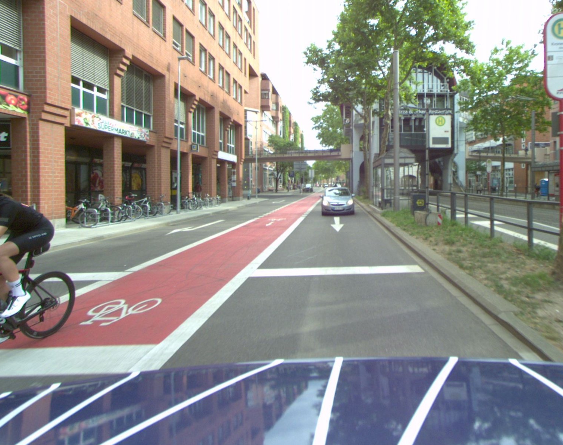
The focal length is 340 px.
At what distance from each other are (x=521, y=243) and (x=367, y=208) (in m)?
12.8

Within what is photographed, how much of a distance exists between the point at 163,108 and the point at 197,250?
12.0 metres

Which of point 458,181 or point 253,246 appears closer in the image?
point 253,246

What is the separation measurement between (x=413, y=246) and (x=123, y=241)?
30.1ft

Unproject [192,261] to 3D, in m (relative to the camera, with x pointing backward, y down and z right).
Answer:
(-8.43, 0.86, -1.93)

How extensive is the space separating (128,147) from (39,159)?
7.64 meters

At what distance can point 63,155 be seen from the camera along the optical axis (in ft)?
42.6

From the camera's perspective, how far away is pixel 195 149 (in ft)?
76.3

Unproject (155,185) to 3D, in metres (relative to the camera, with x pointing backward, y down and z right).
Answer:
(-19.38, -2.03, -6.46)

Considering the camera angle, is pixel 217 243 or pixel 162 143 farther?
pixel 162 143

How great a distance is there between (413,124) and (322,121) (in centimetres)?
2747

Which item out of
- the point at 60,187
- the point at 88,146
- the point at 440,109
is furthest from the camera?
the point at 440,109

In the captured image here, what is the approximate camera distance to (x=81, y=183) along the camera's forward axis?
24102mm

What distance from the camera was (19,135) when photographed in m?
11.9

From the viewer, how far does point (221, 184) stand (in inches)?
1211

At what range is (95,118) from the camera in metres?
14.5

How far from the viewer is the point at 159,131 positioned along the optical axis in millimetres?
19099

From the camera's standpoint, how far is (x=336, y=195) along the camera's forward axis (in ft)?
61.2

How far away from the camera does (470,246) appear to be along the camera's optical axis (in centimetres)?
683

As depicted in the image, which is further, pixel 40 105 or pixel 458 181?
pixel 458 181

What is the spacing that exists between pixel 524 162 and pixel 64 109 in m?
56.0

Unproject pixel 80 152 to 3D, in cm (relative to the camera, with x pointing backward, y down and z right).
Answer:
(-1978, -379, -1034)

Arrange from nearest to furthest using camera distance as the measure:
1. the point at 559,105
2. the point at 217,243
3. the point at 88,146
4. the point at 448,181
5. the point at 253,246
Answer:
the point at 559,105 → the point at 253,246 → the point at 217,243 → the point at 88,146 → the point at 448,181
